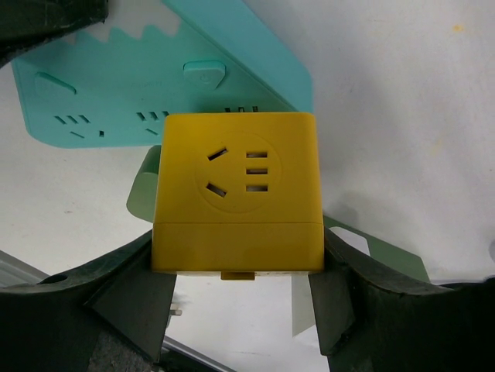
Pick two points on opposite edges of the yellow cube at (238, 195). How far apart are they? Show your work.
Physical span: about 5.6 cm
Edges: (157, 195), (320, 195)
Span in pixels = 320 - 157 = 163 px
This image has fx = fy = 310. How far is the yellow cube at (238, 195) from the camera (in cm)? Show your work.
Distance = focal length * physical span / span in pixels = 310 * 5.6 / 163 = 10.7 cm
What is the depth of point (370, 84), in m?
0.167
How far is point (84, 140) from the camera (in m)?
0.152
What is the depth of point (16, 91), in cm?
18.1
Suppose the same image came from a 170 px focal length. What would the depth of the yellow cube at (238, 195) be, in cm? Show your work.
Distance = focal length * physical span / span in pixels = 170 * 5.6 / 163 = 5.8 cm
